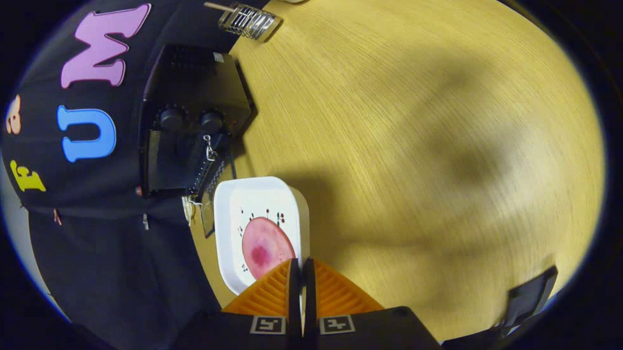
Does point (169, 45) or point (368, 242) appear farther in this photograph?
point (169, 45)

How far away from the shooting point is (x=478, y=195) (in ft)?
0.44

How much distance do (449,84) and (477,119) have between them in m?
0.04

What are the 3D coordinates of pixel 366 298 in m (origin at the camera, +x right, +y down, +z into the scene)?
(0.029, 0.073, 0.087)

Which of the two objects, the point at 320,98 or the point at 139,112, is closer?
the point at 320,98

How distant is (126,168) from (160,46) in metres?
0.66

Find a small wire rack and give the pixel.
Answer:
[247,21]

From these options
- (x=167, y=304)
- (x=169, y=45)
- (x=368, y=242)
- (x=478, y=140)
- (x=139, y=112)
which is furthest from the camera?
(x=167, y=304)

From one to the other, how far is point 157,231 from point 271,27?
109.8 cm

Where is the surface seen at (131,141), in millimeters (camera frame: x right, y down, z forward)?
(-731, -161, 602)

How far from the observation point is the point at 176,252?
0.82 m

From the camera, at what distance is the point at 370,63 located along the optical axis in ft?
0.62

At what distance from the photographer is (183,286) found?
0.73 m

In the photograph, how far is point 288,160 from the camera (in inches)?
11.67

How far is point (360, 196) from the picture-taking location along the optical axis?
0.22 m

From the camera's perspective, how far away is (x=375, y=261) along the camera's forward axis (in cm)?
20.9

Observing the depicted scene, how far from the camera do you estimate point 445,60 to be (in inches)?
5.21

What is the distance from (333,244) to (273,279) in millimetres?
148
